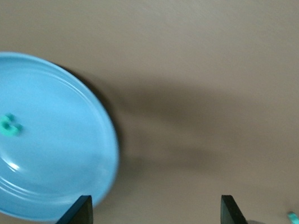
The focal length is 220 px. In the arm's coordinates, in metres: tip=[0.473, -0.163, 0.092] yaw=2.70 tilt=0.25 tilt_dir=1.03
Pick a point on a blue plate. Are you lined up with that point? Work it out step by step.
Blue plate: pixel (74, 148)
Where the gripper would land: (164, 141)
Offset right in the picture ≈ -0.108 m
Offset up in the picture ≈ -0.006 m
Picture right, in the arm's axes = (cos(yaw), sin(yaw)) = (cos(2.70), sin(2.70)) = (-0.904, 0.427)
Picture up, in the arm's axes = (-sin(yaw), cos(yaw)) = (-0.427, -0.904)
Move = offset right × picture right + offset up × picture up = -0.108 × (-0.904, 0.427) + (-0.006) × (-0.427, -0.904) = (0.100, -0.041) m
Goal = tip + move = (0.473, -0.163) + (0.100, -0.041) = (0.573, -0.204) m
Length of the move = √(0.100² + (-0.041)²) = 0.108 m
Lined up (within 0.02 m)? 0.108 ≥ 0.02, so no
